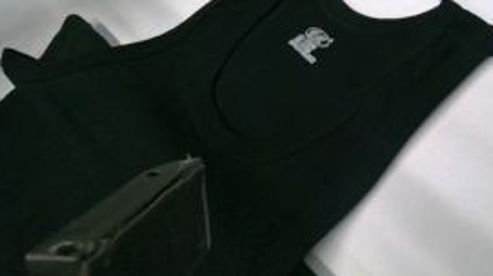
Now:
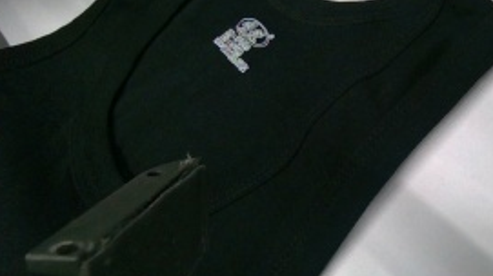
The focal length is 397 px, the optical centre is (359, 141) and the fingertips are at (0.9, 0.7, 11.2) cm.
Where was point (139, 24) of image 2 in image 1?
[231, 29]
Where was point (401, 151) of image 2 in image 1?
[422, 115]
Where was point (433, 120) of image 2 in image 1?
[444, 94]
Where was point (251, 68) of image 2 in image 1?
[318, 60]
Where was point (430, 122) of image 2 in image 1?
[442, 95]
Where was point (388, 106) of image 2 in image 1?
[415, 85]
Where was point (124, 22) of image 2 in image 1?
[219, 28]
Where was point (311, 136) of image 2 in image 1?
[363, 103]
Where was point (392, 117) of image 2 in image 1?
[417, 92]
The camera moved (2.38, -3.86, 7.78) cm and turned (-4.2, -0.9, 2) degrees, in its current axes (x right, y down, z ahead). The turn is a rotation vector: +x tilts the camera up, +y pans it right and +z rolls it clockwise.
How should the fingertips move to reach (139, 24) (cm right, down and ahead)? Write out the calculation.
Match in image 1: (231, 29)
Lens distortion: small
Without the rotation = (231, 29) rotated by (4.2, 0.9, -2) degrees = (231, 2)
Disparity in x = 231 − 139 = 92 px
Pixels from centre = 231 − 359 = -128 px
Depth = (focal length × move right − pixels from centre × move ahead) / disparity = (397 × 2.38 − (-128) × 7.78) / 92 = (944.86 − (-995.84)) / 92 = 1940.7 / 92 = 21.1 cm
Right of the camera = (x − centre x) × depth / focal length = (139 − 359) × 21.1 / 397 = -11.7 cm
Down from the camera = (y − centre y) × depth / focal length = (24 − 141) × 21.1 / 397 = -6.2 cm
From the fingertips = (right, down, depth) − fingertips = (-11.7, -6.2, 21.1) − (0.9, 0.7, 11.2) = (-12.6, -6.9, 9.9) cm
Is that point where the fingertips would close? no
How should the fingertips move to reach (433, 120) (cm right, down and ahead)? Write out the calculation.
Match in image 1: (444, 94)
Lens distortion: small
Without the rotation = (444, 94) rotated by (4.2, 0.9, -2) degrees = (449, 61)
Disparity in y = 61 − 120 = -59 px
Pixels from centre = 61 − 141 = -80 px
Depth = (focal length × move down − pixels from centre × move ahead) / disparity = (397 × (-3.86) − (-80) × 7.78) / (-59) = (-1532.42 − (-622.4)) / (-59) = -910.02 / (-59) = 15.4 cm
Right of the camera = (x − centre x) × depth / focal length = (433 − 359) × 15.4 / 397 = 2.9 cm
Down from the camera = (y − centre y) × depth / focal length = (120 − 141) × 15.4 / 397 = -0.8 cm
From the fingertips = (right, down, depth) − fingertips = (2.9, -0.8, 15.4) − (0.9, 0.7, 11.2) = (2.0, -1.5, 4.2) cm
Is that point where the fingertips would close? no
